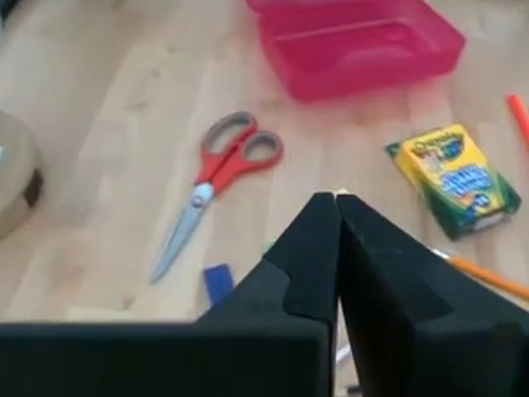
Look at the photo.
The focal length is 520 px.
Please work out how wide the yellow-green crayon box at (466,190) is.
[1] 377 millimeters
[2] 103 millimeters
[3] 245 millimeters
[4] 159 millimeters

[2]

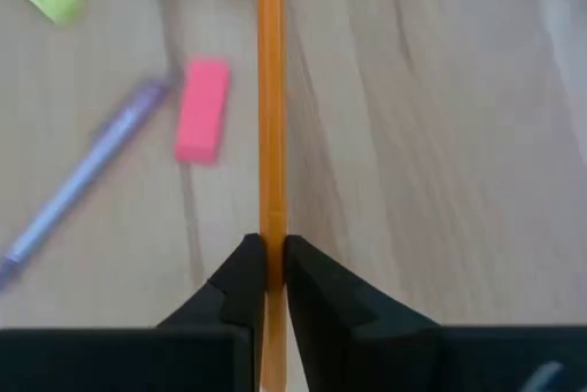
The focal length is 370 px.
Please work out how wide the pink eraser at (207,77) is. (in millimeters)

19 millimeters

